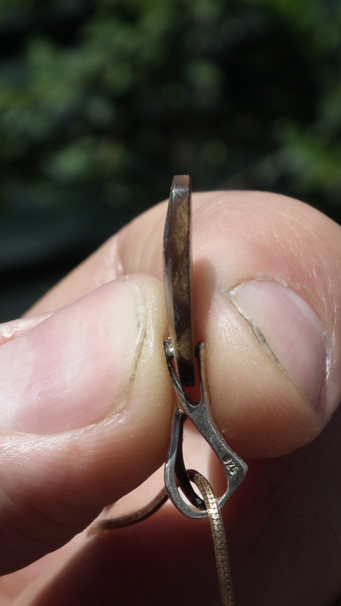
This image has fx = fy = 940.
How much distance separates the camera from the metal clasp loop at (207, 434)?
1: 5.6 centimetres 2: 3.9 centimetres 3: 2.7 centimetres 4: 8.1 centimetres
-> 4
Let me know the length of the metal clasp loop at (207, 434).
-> 1.5 centimetres
